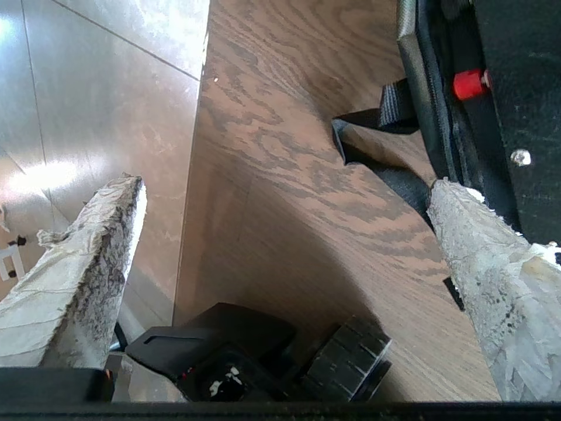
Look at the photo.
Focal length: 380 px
- depth reading for point 295,73: 0.45 meters.
- depth of point 422,320: 0.45 meters.
- lens-to-point 117,160 distance: 0.78 meters.
- point-to-point distance point 248,206–point 422,320: 0.28 meters.
